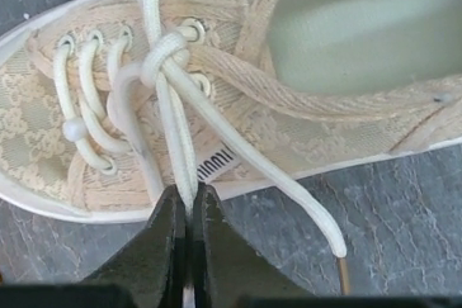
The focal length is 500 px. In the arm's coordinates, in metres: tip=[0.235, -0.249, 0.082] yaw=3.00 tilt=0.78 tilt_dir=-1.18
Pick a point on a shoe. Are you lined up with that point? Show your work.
Shoe: at (416, 19)
Where the gripper would land, going straight down: (213, 182)
Error right in the image ≈ 0.055 m
Error up in the image ≈ 0.051 m
Image right, in the arm's axes = (cos(yaw), sin(yaw)) = (cos(3.00), sin(3.00)) = (-0.990, 0.141)
Image up, in the arm's axes = (-sin(yaw), cos(yaw)) = (-0.141, -0.990)
Move = error right × image right + error up × image up = 0.055 × (-0.990, 0.141) + 0.051 × (-0.141, -0.990) = (-0.062, -0.043) m
Target = tip + move = (0.235, -0.249) + (-0.062, -0.043) = (0.173, -0.292) m
Length of the move = √((-0.062)² + (-0.043)²) = 0.075 m
Lined up (within 0.02 m)? 0.075 ≥ 0.02, so no
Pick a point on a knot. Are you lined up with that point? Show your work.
Knot: at (171, 44)
Where the gripper would land, going straight down: (213, 182)
Error right in the image ≈ -0.001 m
Error up in the image ≈ 0.045 m
Image right, in the arm's axes = (cos(yaw), sin(yaw)) = (cos(3.00), sin(3.00)) = (-0.990, 0.141)
Image up, in the arm's axes = (-sin(yaw), cos(yaw)) = (-0.141, -0.990)
Move = error right × image right + error up × image up = -0.001 × (-0.990, 0.141) + 0.045 × (-0.141, -0.990) = (-0.005, -0.045) m
Target = tip + move = (0.235, -0.249) + (-0.005, -0.045) = (0.230, -0.294) m
Length of the move = √((-0.005)² + (-0.045)²) = 0.045 m
Lined up (within 0.02 m)? 0.045 ≥ 0.02, so no
